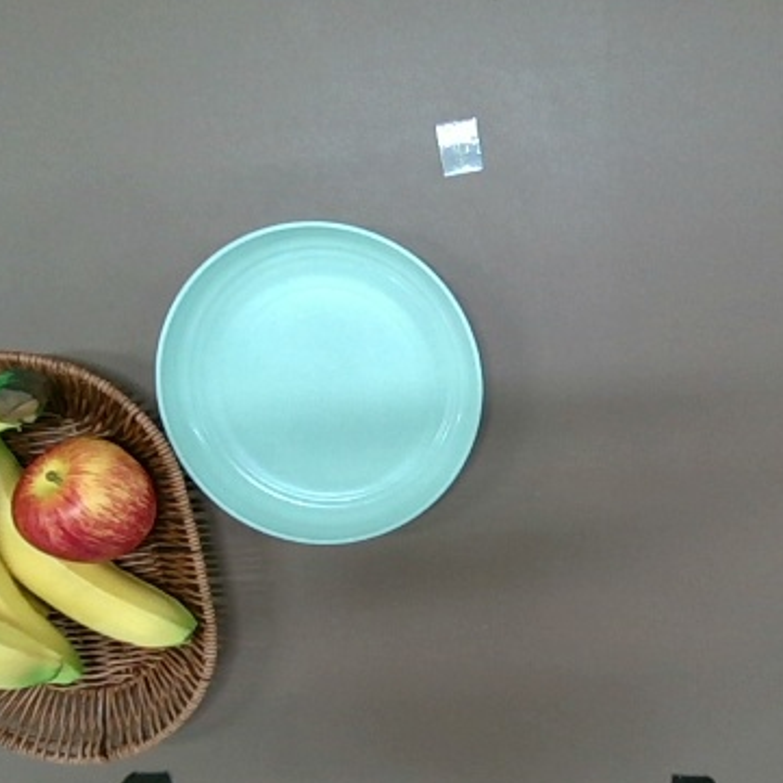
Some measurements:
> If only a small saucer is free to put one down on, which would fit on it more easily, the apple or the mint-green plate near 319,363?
The apple
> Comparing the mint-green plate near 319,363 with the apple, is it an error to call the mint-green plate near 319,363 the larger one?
No
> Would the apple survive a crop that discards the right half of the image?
Yes
